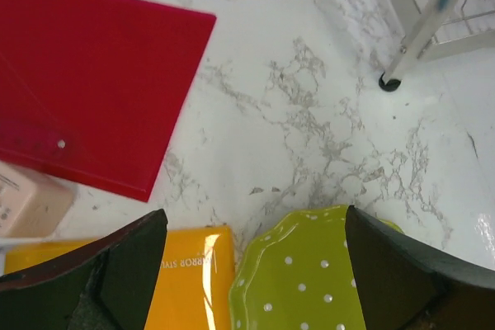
The lime-green plate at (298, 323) on the left side of the tool? Yes or no?
no
From the tips of the fingers, how far forward along the approach axis is the red square board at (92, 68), in cm?
about 26.3 cm
How far do I need to slide sideways to line up with the red square board, in cm?
left 19.5 cm
